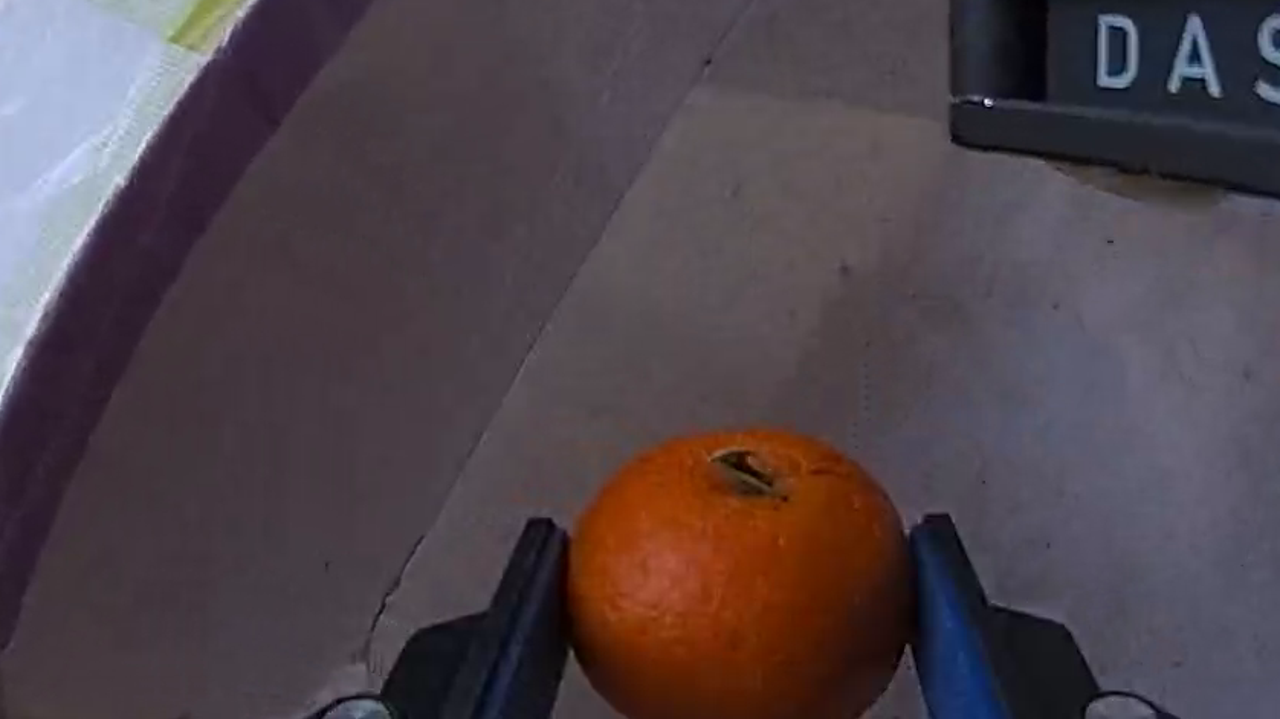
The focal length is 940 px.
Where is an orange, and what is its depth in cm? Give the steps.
Location: (743, 586)
Edge pixels: (567, 593), (911, 593)
Apparent span = 911 - 567 = 344 px
Actual span: about 4.0 cm
Distance = focal length * actual span / apparent span = 940 * 4.0 / 344 = 10.9 cm
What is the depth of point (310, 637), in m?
0.147
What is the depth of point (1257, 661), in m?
0.165
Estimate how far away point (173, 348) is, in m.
0.092
